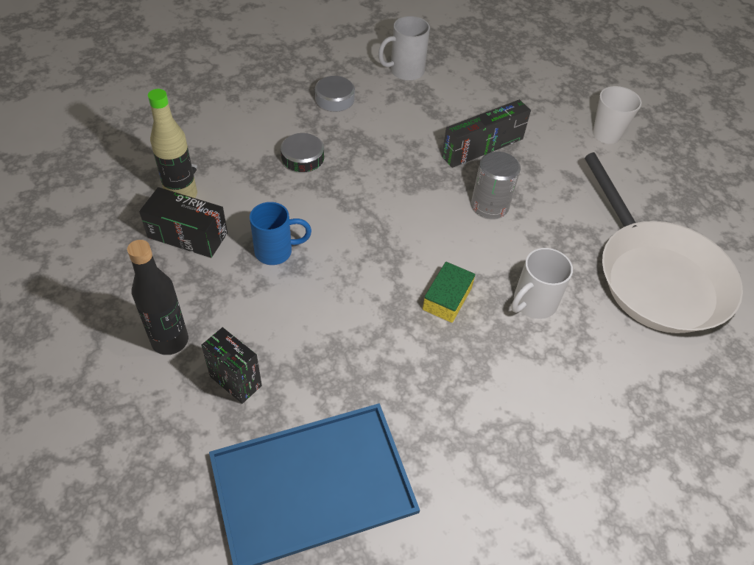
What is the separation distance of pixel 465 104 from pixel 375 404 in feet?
2.504

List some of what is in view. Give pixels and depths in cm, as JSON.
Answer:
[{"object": "box", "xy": [485, 133], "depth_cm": 140.5}, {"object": "bottle", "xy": [156, 301], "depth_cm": 102.8}]

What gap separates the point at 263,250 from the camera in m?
1.229

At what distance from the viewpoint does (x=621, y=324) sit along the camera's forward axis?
1217mm

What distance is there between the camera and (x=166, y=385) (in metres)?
1.106

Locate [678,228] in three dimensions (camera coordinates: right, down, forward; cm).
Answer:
(55.2, -9.9, 130.2)

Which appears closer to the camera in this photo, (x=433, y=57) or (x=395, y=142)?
(x=395, y=142)

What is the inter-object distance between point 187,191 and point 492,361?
0.635 m

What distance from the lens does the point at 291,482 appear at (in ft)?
3.338

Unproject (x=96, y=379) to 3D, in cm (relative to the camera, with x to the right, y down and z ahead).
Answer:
(-43.6, 15.1, 110.6)

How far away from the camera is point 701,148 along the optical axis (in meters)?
1.502

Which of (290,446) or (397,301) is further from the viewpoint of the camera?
(397,301)

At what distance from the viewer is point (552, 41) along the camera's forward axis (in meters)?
1.711

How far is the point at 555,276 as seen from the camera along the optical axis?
4.008 ft

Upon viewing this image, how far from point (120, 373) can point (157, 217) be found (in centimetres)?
27.7

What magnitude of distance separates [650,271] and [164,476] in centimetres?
89.2

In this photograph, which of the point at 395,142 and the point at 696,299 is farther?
the point at 395,142

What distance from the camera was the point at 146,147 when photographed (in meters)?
1.424
